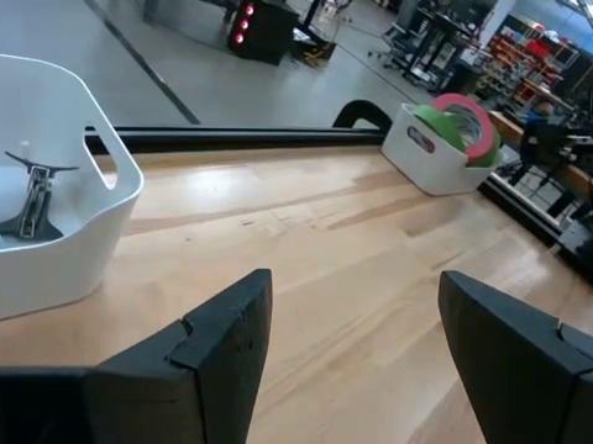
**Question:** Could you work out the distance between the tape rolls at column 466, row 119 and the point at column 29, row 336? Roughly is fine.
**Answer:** That's roughly 68 centimeters.

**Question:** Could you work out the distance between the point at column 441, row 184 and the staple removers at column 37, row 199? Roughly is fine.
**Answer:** That's roughly 52 centimeters.

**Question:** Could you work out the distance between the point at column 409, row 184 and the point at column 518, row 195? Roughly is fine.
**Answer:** That's roughly 29 centimeters.

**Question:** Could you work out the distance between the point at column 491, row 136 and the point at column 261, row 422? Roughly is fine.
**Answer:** That's roughly 60 centimeters.

